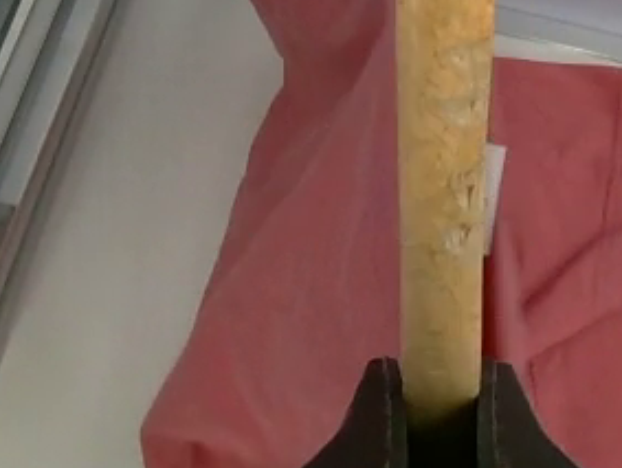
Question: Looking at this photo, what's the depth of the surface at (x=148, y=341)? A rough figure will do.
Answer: 0.52 m

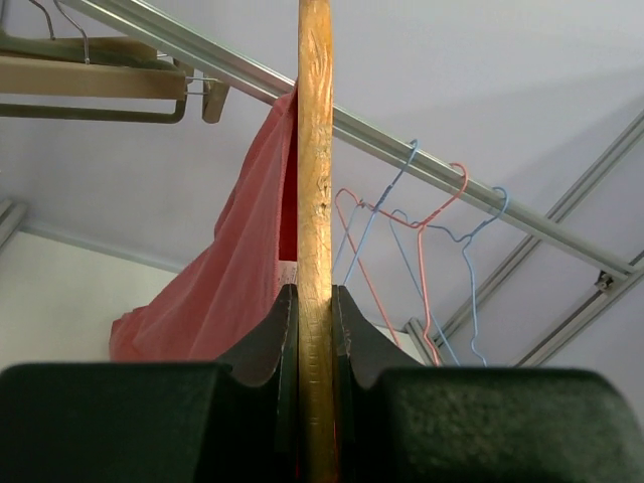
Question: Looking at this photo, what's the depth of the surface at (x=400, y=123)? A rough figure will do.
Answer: 0.80 m

